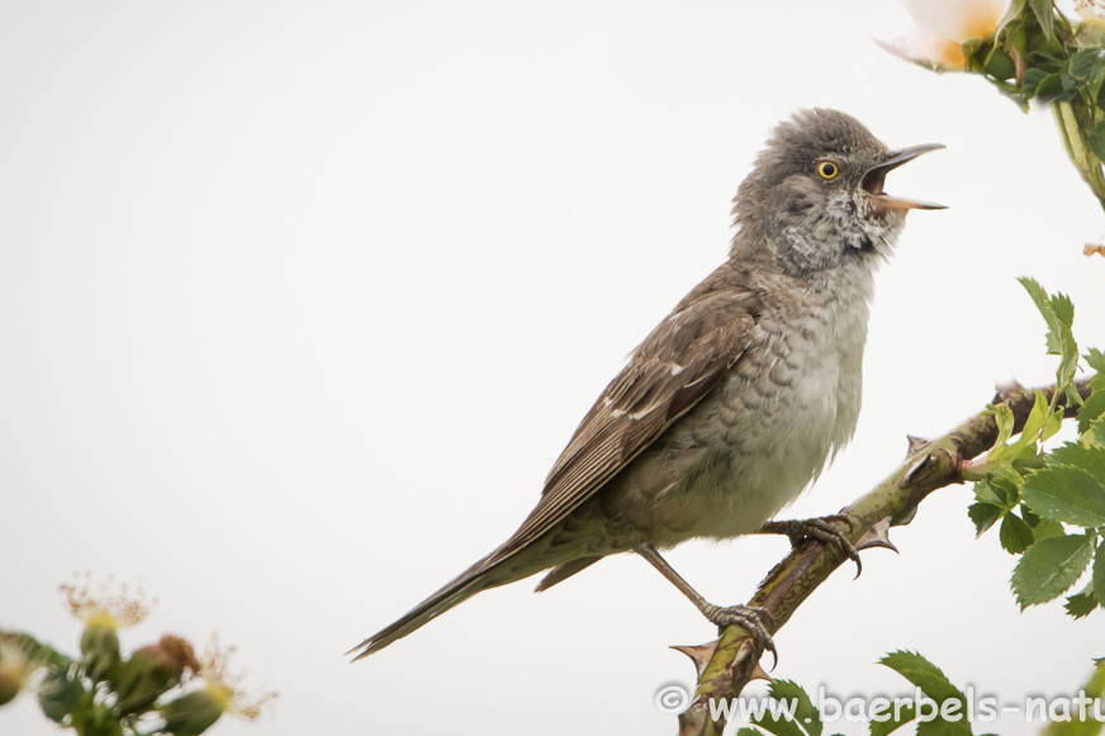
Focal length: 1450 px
- How distant is the bird at pixel 722,383 from the surface at 825,362? Measure in metres.
- About 0.024 m.
- Is the separation between the bird at pixel 722,383 and the camera under 0.1 m?
- no
- Tell me if the surface at 811,280 is beyond 0.46 m from the camera.
- no
- Would you say the surface at 749,364 sits under 0.1 m away from the camera?
- no
- How far is the surface at 749,364 to the surface at 811,280? Measure in metres.
- Estimated: 0.033 m.
- How far away does the surface at 825,362 sit from the point where this was shot? Measure in metres.
- The depth is 0.333 m.
- For this image, determine the depth of the surface at 687,471. Measure in metres.
- The surface at 687,471 sits about 0.324 m away.
